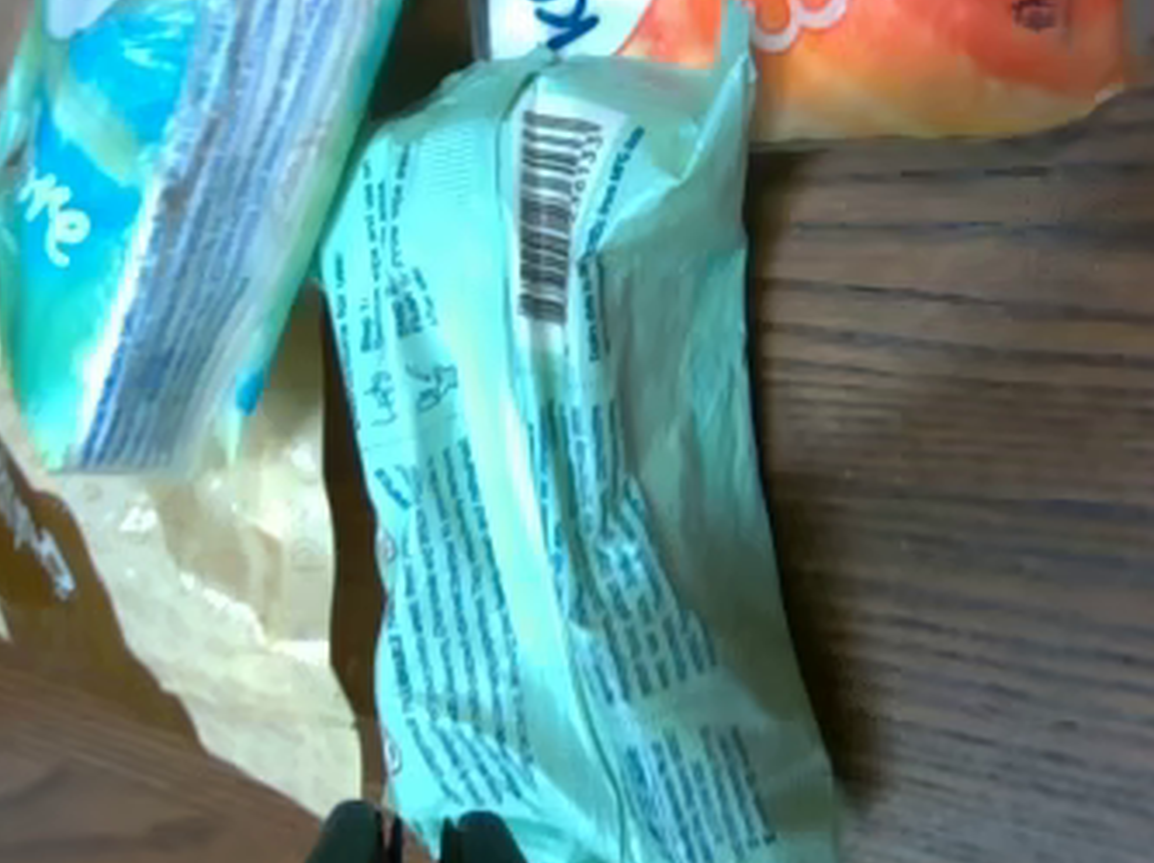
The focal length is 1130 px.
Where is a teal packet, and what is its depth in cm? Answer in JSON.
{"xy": [538, 251], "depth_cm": 12.9}
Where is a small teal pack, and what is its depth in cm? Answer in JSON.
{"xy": [216, 1], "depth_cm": 12.9}
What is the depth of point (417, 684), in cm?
16.0
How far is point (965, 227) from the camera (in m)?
0.142
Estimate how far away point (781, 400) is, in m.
0.160
